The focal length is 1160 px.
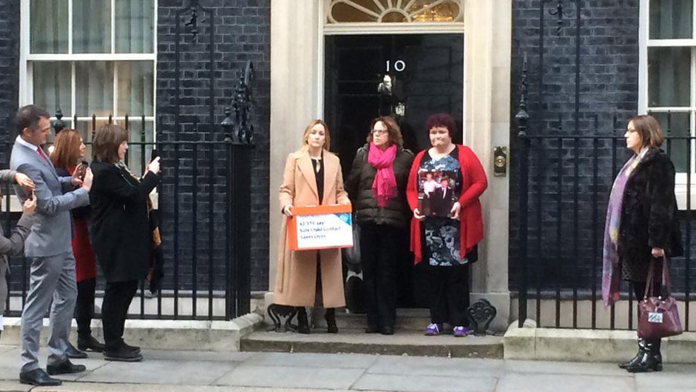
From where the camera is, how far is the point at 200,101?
33.1ft

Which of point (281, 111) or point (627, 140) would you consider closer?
point (627, 140)

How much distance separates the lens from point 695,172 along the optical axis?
32.1 feet

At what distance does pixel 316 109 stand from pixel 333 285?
169cm

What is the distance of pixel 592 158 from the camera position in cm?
959

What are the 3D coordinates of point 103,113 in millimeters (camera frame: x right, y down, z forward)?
(-2223, -748, 10559)

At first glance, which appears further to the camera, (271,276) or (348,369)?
(271,276)

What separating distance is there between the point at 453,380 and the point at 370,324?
5.62 feet

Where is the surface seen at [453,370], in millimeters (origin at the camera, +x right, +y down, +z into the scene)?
(760, 1259, 8399)

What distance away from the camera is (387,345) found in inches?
356

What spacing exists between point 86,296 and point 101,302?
1269mm

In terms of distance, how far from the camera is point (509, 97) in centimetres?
968

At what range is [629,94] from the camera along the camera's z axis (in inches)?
379

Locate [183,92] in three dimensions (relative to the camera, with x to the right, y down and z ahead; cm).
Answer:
(-144, -90, 1012)

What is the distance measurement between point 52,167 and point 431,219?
311 cm

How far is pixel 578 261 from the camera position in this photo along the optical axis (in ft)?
31.6

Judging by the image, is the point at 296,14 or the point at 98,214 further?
the point at 296,14

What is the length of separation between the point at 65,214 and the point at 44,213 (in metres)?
0.29

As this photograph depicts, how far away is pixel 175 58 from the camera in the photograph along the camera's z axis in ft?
32.8

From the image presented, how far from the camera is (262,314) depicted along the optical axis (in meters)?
9.96

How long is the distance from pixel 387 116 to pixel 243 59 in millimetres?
1379
